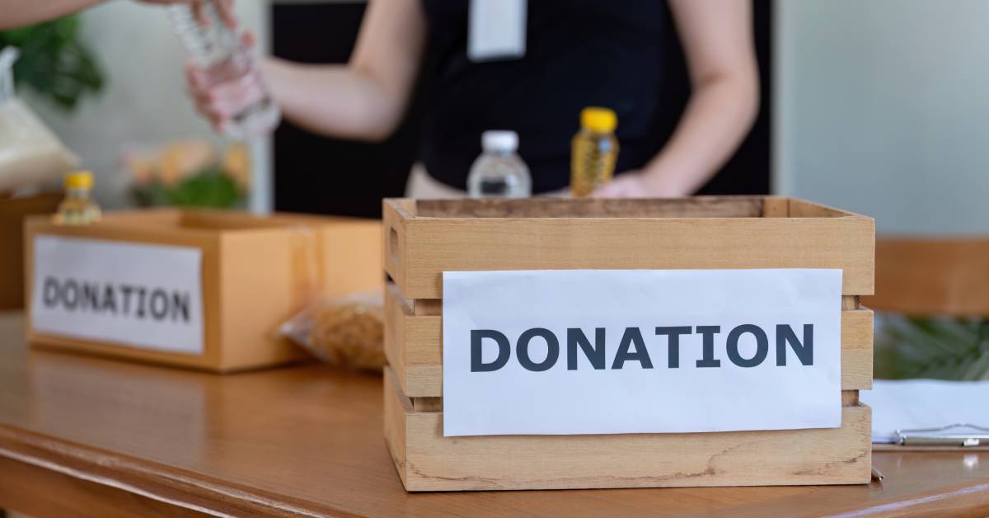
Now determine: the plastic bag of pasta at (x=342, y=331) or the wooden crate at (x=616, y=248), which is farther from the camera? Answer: The plastic bag of pasta.
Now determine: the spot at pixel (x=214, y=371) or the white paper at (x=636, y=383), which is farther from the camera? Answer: The spot at pixel (x=214, y=371).
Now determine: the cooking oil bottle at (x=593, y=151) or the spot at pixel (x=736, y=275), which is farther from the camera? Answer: The cooking oil bottle at (x=593, y=151).
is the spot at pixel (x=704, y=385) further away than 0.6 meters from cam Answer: Yes.
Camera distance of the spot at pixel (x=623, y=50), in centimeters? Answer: 232 centimeters.
